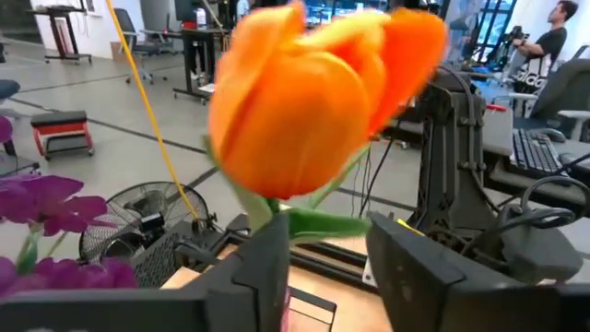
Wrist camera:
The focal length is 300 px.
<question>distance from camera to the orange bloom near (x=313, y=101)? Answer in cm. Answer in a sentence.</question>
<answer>That's 8.6 cm.</answer>
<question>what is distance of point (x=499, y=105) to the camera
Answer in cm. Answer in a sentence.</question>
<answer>The camera is 117.6 cm from point (x=499, y=105).</answer>
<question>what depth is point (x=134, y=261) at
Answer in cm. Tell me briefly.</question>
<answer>Estimated at 94.1 cm.</answer>
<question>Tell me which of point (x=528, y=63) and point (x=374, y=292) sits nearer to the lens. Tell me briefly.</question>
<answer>Point (x=374, y=292), it seems.</answer>
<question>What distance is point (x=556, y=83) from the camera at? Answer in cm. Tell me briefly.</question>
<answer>Depth: 246.6 cm.</answer>
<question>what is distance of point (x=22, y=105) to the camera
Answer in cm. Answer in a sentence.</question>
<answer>It's roughly 334.0 cm from the lens.</answer>
